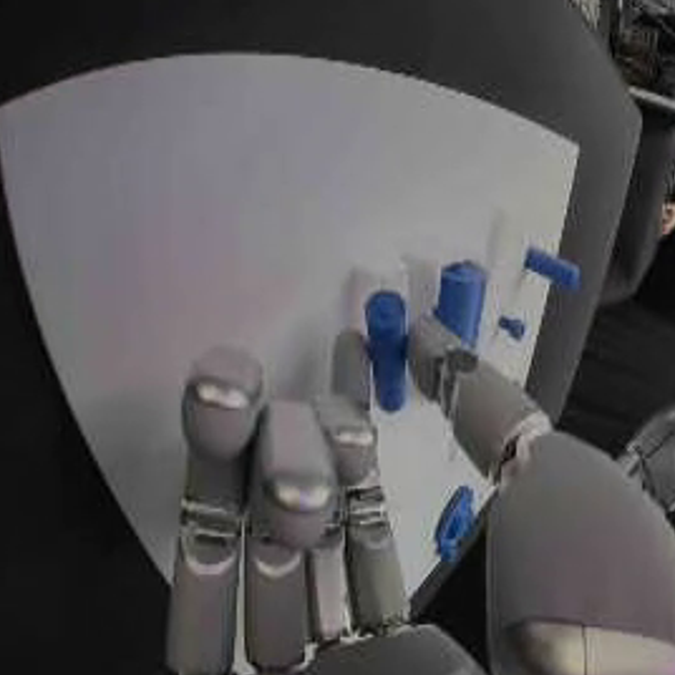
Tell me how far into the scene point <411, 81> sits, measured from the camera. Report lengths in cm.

12.6 centimetres

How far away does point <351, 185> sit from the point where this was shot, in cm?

12.6 centimetres

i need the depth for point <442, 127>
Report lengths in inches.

5.6 inches

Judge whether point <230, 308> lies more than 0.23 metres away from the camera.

no

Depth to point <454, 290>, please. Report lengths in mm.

150 millimetres

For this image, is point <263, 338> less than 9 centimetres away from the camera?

no

